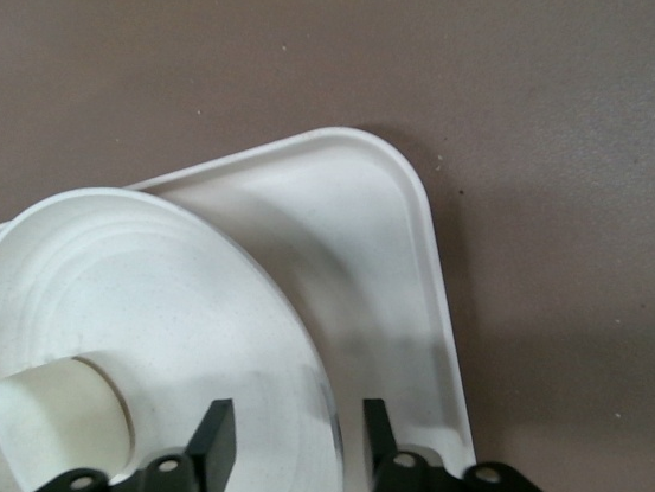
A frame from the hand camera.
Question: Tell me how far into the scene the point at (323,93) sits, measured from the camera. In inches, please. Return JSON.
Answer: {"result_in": 6.6}

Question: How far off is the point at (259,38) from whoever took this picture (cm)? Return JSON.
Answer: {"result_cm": 17.5}

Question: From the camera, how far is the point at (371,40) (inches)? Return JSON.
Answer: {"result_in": 6.3}

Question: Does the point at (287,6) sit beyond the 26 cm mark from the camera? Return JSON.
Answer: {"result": false}

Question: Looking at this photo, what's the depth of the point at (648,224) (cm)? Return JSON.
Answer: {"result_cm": 13.6}

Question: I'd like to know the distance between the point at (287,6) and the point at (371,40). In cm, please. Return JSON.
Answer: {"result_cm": 3.6}

